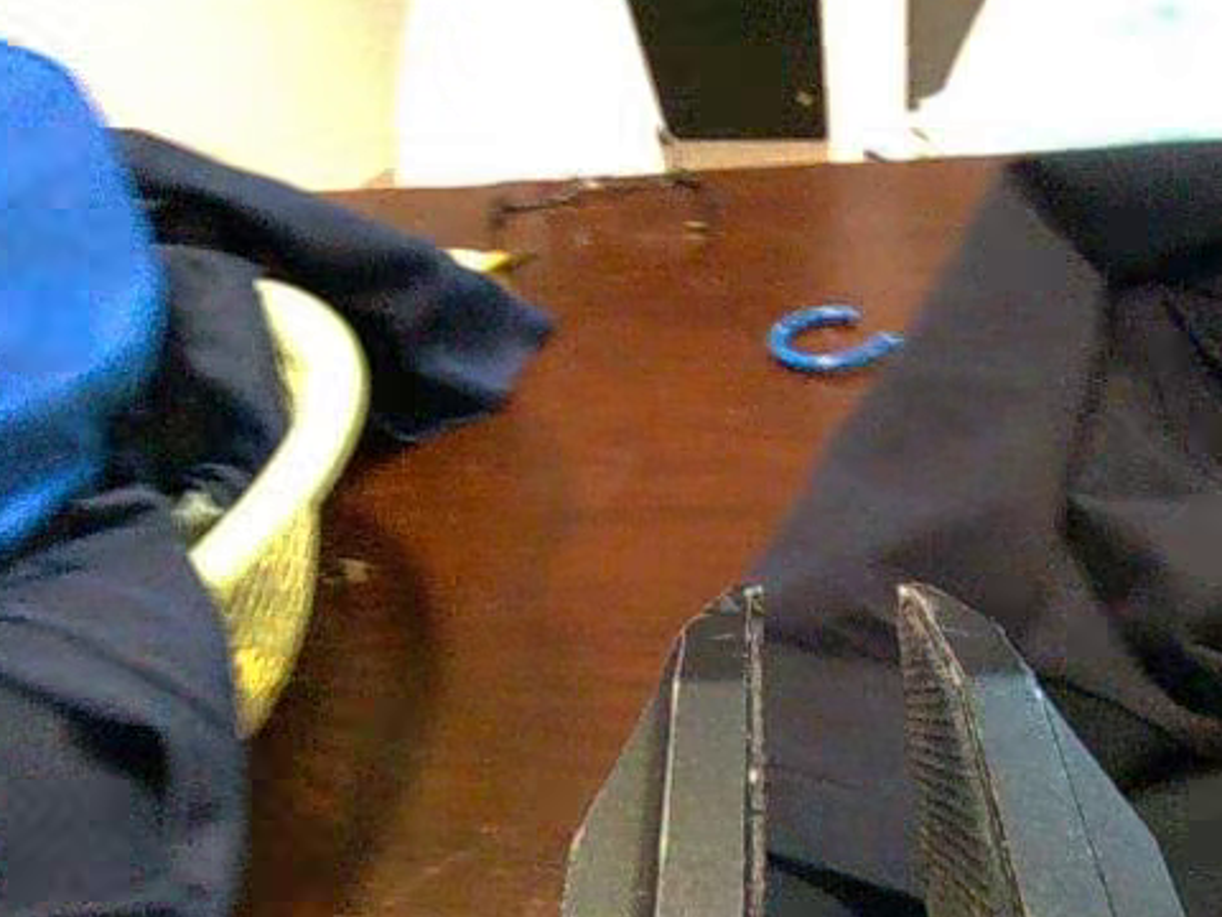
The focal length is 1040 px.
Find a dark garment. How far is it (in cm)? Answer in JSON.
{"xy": [449, 340], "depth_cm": 47.1}
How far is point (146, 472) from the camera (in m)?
0.305
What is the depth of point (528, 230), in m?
0.649
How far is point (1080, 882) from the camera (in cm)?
7.1
